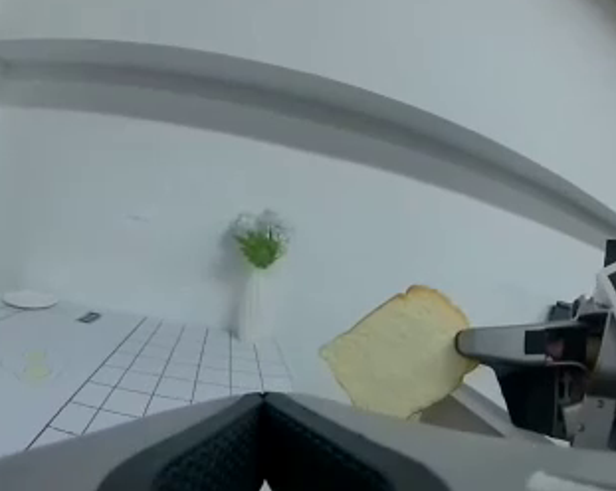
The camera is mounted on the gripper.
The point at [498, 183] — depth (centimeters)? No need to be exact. 110cm
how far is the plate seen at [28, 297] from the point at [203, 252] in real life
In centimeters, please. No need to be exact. 53cm
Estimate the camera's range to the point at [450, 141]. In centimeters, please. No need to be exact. 99cm
